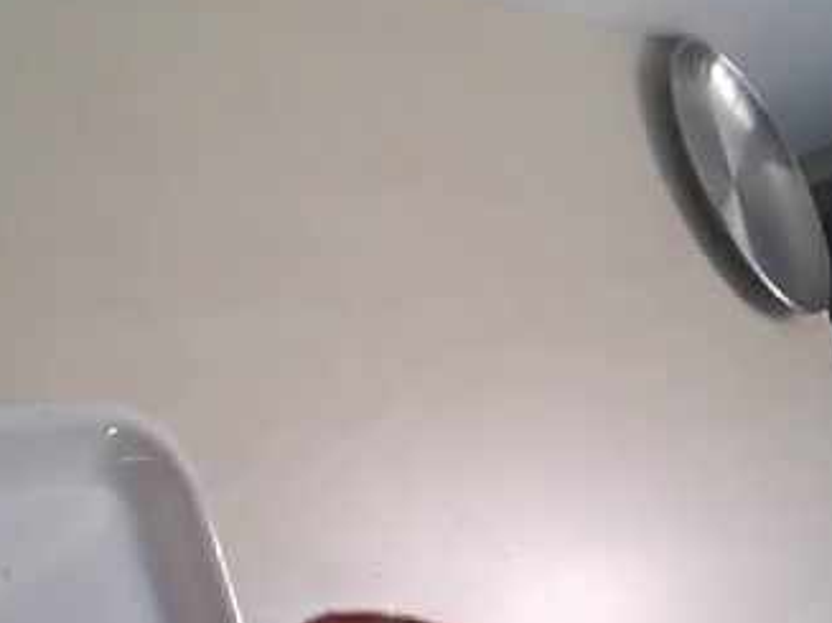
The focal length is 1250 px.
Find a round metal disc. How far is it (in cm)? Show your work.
Pixel: (746, 169)
Edge pixels: (678, 47), (820, 311)
Apparent span = √((820 - 678)² + (311 - 47)²) = 300 px
Real span ≈ 19.9 cm
Depth = focal length · real span / apparent span = 1250 · 19.9 / 300 = 82.9 cm
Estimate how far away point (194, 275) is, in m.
0.39
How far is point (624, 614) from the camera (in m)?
0.52
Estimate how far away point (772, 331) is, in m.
0.79
